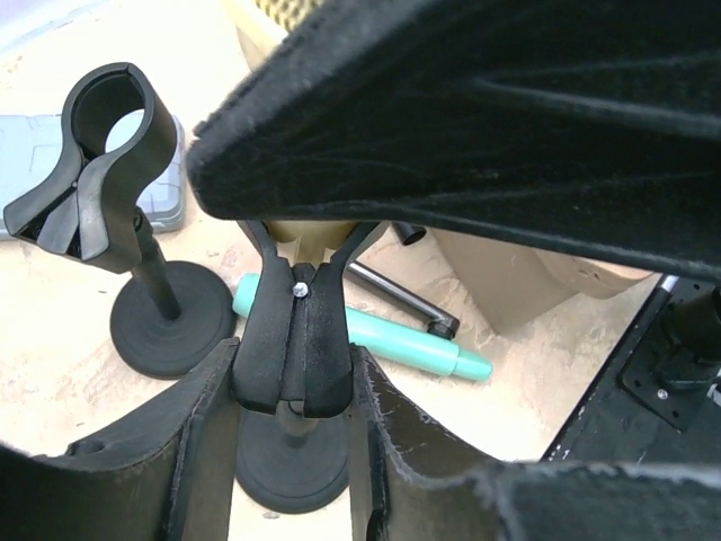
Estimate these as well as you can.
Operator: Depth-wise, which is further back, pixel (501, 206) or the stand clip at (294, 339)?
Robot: The stand clip at (294, 339).
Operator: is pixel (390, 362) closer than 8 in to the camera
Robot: No.
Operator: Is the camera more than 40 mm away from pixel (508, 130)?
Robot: Yes.
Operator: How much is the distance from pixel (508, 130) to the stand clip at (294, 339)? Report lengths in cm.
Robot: Approx. 8.5 cm.
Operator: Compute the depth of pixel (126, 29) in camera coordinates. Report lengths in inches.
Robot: Approx. 22.2 in.
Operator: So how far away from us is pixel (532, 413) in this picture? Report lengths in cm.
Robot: Approx. 45.0 cm.
